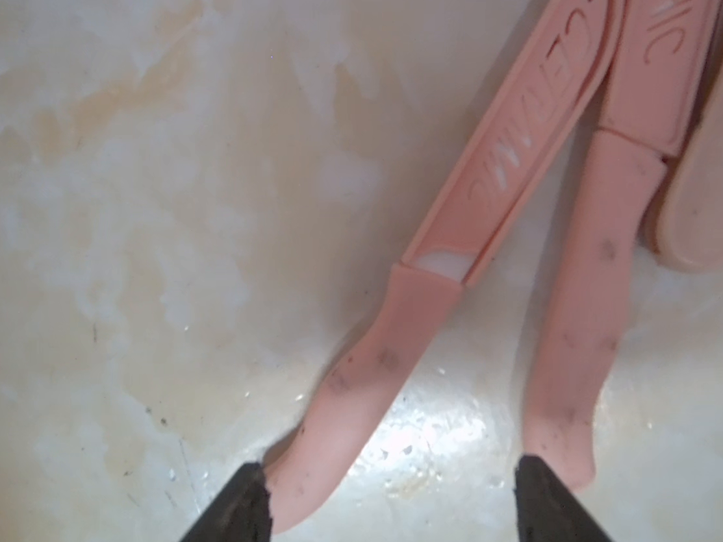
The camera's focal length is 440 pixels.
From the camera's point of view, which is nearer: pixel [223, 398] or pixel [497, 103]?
pixel [497, 103]
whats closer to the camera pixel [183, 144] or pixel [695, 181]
pixel [695, 181]
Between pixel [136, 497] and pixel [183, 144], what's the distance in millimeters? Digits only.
108
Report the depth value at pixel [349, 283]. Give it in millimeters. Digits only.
125
